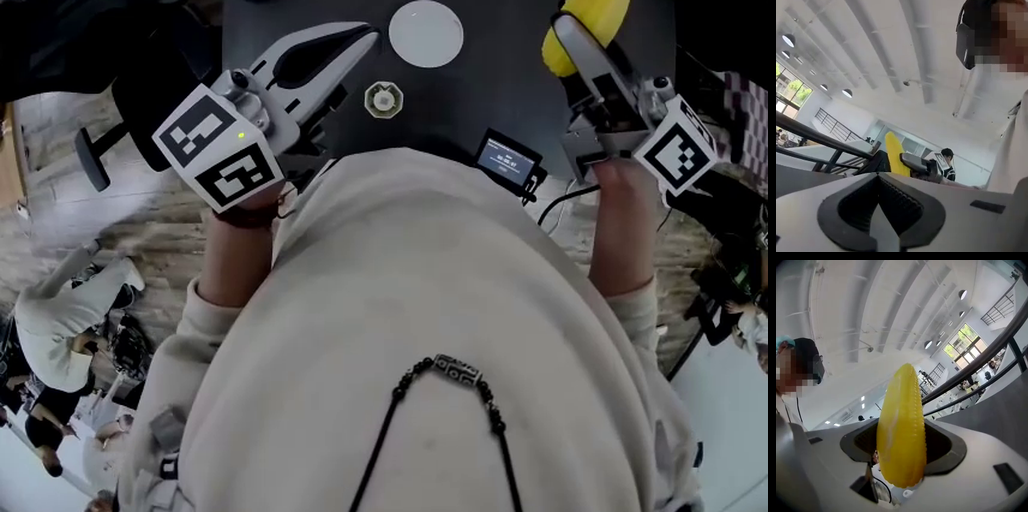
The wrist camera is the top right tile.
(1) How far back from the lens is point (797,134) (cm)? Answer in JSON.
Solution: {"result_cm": 47}
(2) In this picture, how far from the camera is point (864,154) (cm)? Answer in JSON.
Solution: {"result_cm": 120}
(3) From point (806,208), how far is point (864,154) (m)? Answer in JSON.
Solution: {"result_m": 1.26}
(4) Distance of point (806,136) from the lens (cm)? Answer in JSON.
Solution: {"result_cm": 52}
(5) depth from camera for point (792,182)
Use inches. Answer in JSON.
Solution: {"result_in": 13}
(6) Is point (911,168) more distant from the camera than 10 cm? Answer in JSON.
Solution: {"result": true}
